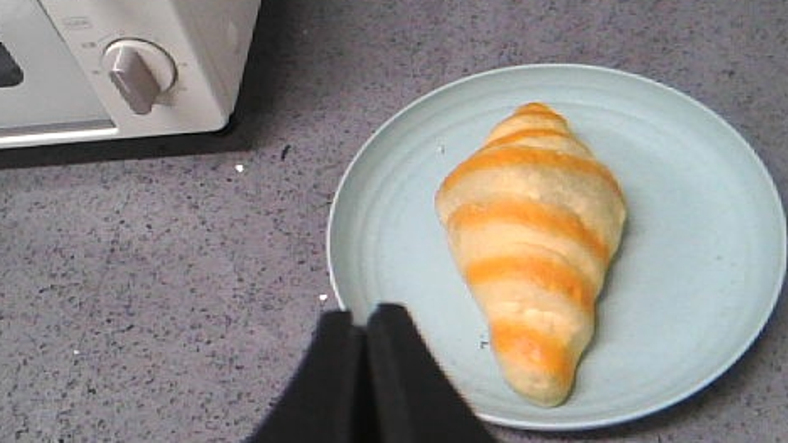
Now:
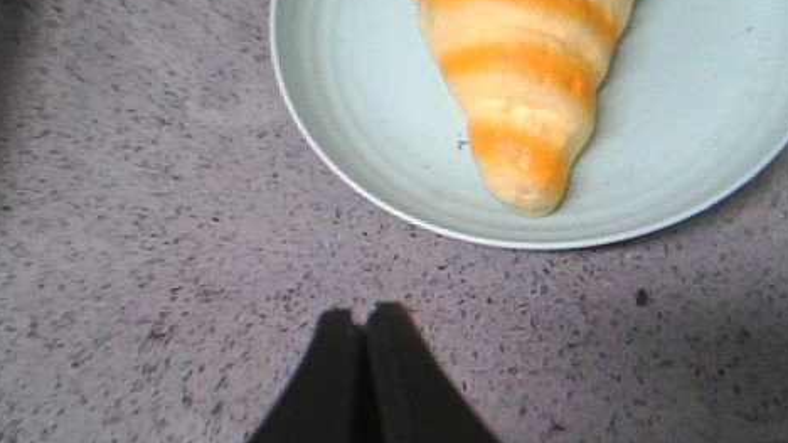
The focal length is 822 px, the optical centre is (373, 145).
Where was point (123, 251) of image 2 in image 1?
[190, 431]
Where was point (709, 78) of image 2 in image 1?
[688, 295]
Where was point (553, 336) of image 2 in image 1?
out of view
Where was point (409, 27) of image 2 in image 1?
[440, 246]
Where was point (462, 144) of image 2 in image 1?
[483, 344]
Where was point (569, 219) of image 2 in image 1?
[576, 409]
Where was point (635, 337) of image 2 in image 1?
out of view
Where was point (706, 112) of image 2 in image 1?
[687, 322]
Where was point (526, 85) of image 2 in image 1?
[535, 291]
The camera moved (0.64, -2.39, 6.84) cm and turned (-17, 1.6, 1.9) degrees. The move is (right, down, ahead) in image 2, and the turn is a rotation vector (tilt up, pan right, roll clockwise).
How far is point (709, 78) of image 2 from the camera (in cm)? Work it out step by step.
Same point in image 1: (688, 295)
Lens distortion: small
Without the rotation = (688, 295) rotated by (17, -1.6, -1.9) degrees = (660, 39)
Shift in x = 660 - 709 = -49 px
Pixels from centre = 660 - 373 = 287 px
Depth = (focal length * move right - pixels from centre * move ahead) / shift = (822 * 0.64 - 287 * 6.84) / (-49) = (526.08 - 1963.08) / (-49) = -1437 / (-49) = 29.3 cm
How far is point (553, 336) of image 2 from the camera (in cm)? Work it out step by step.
Same point in image 1: out of view, so can't triangulate
Depth ~ 27.3 cm
